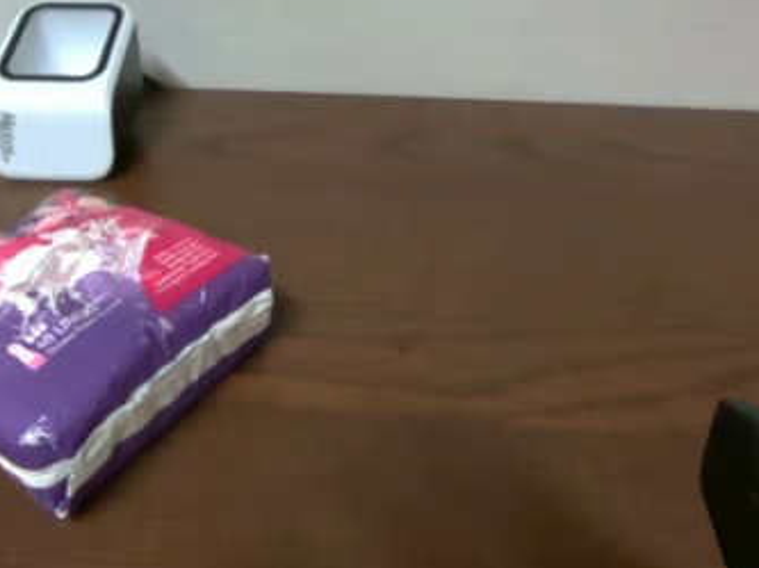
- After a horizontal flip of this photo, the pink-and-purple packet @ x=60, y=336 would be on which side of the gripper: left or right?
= right
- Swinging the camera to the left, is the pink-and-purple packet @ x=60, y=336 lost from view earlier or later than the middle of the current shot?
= later
